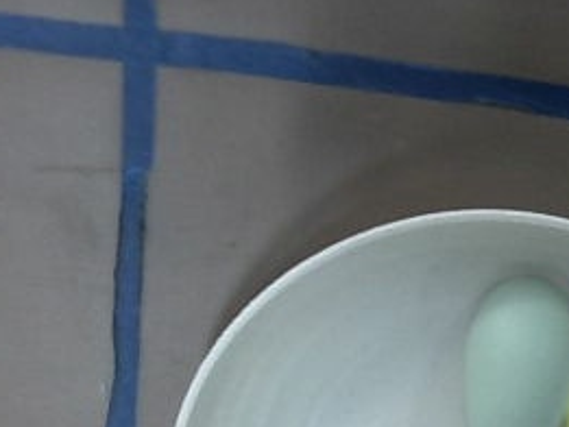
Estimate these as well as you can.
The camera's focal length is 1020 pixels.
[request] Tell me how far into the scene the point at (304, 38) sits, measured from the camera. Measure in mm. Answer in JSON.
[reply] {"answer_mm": 308}
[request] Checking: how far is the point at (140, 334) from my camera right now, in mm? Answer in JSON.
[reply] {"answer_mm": 334}
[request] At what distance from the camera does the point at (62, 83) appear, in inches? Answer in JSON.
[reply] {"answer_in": 12.4}
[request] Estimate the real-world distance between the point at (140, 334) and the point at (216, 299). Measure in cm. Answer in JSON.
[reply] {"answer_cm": 2.8}
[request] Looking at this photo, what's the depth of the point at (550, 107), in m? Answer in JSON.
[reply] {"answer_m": 0.310}
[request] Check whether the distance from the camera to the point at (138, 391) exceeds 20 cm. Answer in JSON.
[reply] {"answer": true}
